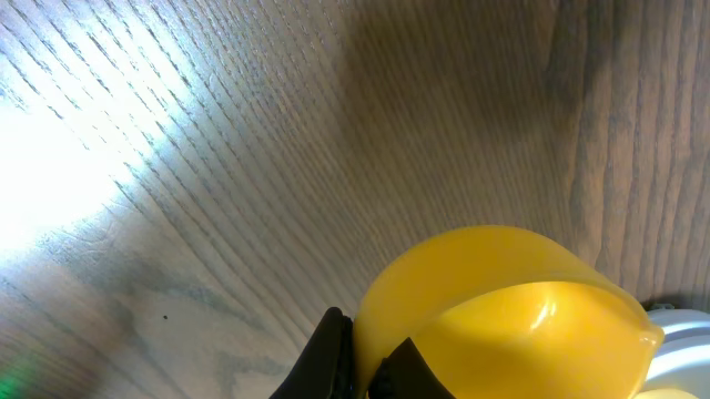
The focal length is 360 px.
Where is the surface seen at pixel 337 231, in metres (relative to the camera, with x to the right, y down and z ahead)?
(-0.010, 0.015, 0.178)

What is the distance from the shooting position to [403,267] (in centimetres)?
8.8

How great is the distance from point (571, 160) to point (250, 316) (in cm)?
18.7

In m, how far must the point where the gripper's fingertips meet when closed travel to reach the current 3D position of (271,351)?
0.141

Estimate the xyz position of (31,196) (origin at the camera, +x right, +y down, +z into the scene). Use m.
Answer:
(-0.130, -0.001, 0.142)

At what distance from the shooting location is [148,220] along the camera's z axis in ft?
0.514

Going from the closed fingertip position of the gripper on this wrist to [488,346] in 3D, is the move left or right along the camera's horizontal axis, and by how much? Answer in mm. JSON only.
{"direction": "right", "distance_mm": 41}

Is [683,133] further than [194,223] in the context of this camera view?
Yes

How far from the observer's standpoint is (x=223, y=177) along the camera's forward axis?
15.3 centimetres

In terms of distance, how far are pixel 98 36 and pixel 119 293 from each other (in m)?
0.117

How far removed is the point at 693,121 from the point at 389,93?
162 mm

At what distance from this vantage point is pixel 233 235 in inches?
6.63

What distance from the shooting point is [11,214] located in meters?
0.145

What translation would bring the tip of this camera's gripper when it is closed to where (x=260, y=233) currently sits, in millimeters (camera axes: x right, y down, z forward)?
(-45, -18, 75)

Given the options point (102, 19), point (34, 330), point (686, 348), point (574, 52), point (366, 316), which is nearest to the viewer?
point (366, 316)

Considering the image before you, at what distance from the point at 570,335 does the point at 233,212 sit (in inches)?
5.36

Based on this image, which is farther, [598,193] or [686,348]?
[686,348]

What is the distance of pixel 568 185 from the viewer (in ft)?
0.620

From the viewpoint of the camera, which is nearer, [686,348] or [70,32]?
[70,32]

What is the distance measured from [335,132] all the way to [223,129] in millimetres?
45

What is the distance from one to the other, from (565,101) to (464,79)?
52 mm

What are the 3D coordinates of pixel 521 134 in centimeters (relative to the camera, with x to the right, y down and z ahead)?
(7.7, -3.1, 16.8)

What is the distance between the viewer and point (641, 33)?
153 millimetres

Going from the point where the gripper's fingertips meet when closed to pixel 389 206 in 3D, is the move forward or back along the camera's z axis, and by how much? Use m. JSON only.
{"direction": "forward", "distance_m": 0.080}

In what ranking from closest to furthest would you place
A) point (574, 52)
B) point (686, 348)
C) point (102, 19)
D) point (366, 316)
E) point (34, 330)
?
1. point (366, 316)
2. point (102, 19)
3. point (574, 52)
4. point (34, 330)
5. point (686, 348)

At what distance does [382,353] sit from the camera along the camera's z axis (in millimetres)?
69

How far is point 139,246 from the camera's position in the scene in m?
0.162
